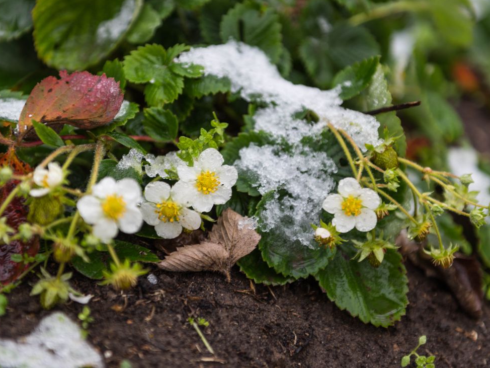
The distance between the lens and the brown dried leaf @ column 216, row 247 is 23.2cm.
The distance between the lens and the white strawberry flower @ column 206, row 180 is 22.8cm.
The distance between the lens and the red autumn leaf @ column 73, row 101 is 22.9cm.
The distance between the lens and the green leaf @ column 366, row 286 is 24.8cm.
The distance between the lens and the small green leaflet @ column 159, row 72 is 25.5cm.
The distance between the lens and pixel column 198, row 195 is 22.9cm.
